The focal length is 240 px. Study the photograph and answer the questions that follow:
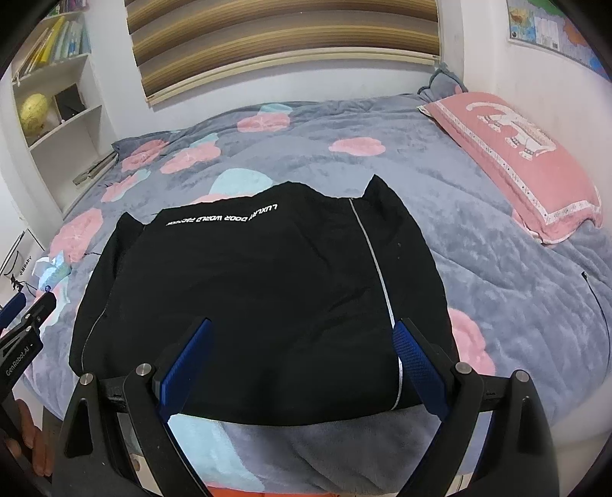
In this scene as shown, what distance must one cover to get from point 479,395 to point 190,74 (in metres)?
1.127

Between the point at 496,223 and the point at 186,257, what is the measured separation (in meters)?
0.518

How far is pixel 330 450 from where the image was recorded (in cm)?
15.6

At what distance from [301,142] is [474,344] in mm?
645

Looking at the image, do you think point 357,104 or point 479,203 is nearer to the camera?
point 479,203

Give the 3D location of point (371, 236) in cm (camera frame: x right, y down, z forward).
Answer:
(7.4, -1.9, 25.7)

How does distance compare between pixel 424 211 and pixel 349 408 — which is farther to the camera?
pixel 424 211

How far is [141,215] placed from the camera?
505 mm

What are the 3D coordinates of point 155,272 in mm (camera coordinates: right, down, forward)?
(-194, 25, 258)

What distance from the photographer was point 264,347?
0.201m

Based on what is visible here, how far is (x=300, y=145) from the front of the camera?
627 mm

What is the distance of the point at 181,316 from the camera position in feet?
0.719

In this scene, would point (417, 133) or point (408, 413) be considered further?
point (417, 133)

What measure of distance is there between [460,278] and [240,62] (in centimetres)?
97.8

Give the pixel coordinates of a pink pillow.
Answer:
(513, 153)

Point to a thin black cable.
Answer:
[601,306]

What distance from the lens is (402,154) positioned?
21.60 inches

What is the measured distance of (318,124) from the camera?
0.714 meters

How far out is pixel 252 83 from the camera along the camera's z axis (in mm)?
756
